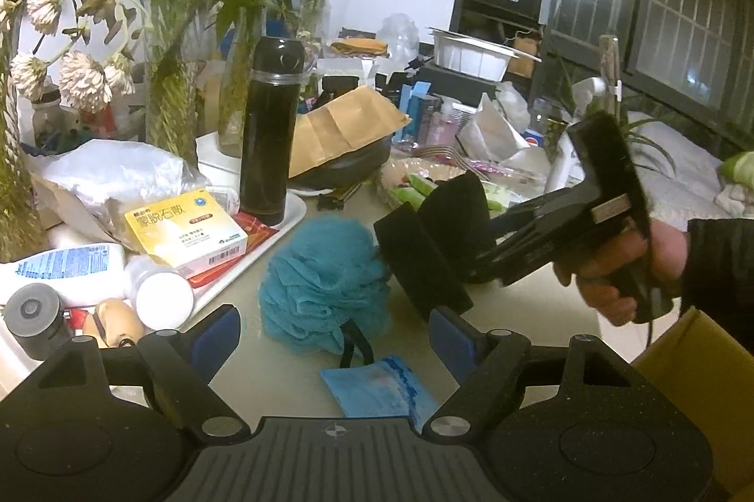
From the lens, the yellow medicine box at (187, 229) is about 40.2 centimeters away.
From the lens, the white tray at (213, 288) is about 36.8 centimeters away.
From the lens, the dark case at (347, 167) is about 58.6 centimeters away.
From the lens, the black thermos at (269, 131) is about 45.1 centimeters away.
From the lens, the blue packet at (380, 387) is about 29.7 centimeters away.
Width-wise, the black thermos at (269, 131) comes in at 6.2 centimeters.
